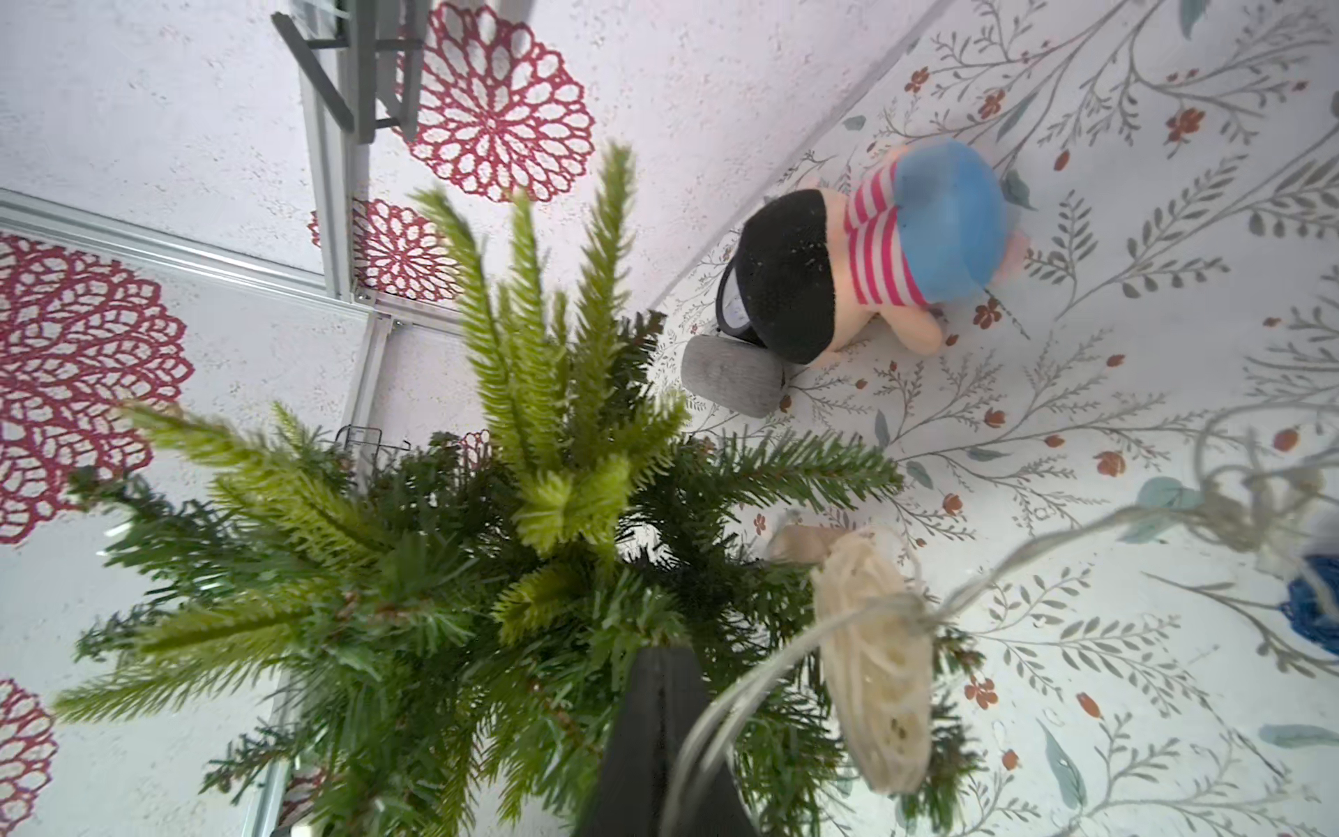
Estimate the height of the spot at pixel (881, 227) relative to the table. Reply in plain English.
It's 75mm up.
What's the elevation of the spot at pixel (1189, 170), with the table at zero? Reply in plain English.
It's 0mm up.
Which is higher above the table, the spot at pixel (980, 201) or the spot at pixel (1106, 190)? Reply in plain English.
It's the spot at pixel (980, 201).
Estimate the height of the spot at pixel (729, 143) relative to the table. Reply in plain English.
Its height is 44mm.
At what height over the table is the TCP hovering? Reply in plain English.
The tips are 242mm up.
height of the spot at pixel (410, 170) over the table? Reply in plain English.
Its height is 344mm.
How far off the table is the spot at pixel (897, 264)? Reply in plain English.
It's 64mm up.
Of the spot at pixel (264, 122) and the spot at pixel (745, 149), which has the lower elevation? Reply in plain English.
It's the spot at pixel (745, 149).
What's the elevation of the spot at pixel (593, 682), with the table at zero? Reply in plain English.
It's 226mm up.
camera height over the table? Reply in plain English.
The camera is at 296mm.
